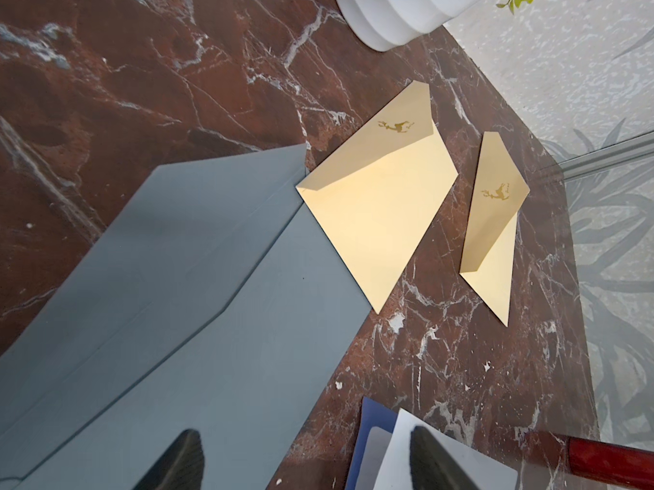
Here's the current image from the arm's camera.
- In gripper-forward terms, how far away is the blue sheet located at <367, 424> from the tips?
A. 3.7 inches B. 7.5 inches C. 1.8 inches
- A. 3.7 inches
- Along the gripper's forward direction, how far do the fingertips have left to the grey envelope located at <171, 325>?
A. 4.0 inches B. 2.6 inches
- B. 2.6 inches
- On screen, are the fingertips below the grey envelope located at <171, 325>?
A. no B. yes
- B. yes
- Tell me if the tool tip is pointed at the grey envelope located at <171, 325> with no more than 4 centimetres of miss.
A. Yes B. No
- B. No
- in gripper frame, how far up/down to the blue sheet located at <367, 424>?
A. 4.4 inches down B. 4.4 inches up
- A. 4.4 inches down
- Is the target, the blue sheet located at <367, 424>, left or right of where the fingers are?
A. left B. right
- B. right
